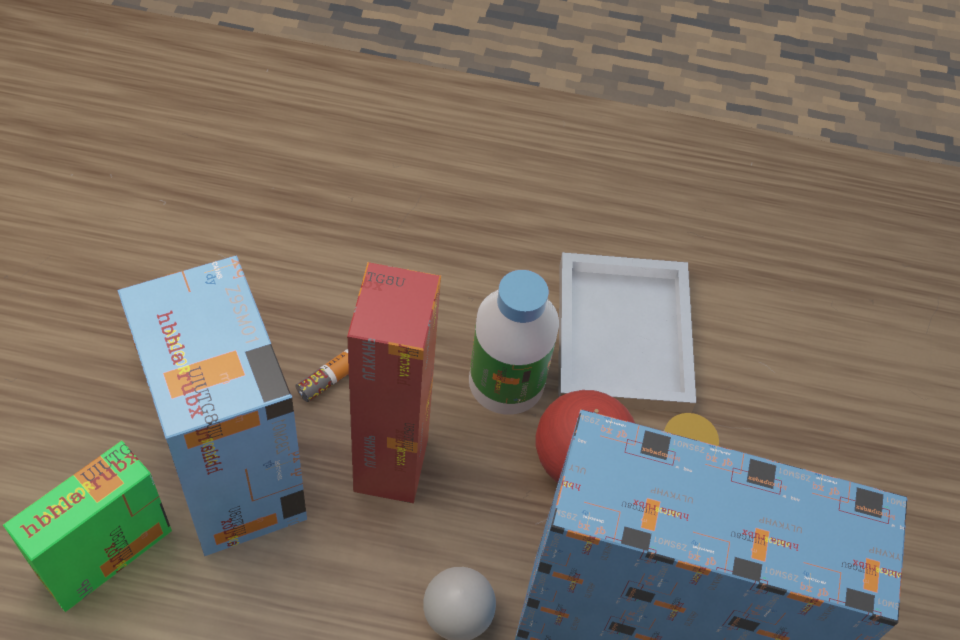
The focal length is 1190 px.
Where along the depth axis is the box at pixel [91, 525], counting from the camera (centimeters)? Spell it out.
sixty-six centimetres
depth of the ball at pixel [459, 603]
I need it in centimeters. Spell it out.
sixty-eight centimetres
Quick one: depth of the bottle at pixel [513, 344] (centimeters)? Spell it out.
seventy-three centimetres
Quick one: depth of the battery at pixel [323, 377] (centimeters)? Spell it out.
seventy-nine centimetres
Camera distance of pixel [429, 598] (centimeters)? Spell it out.
sixty-nine centimetres
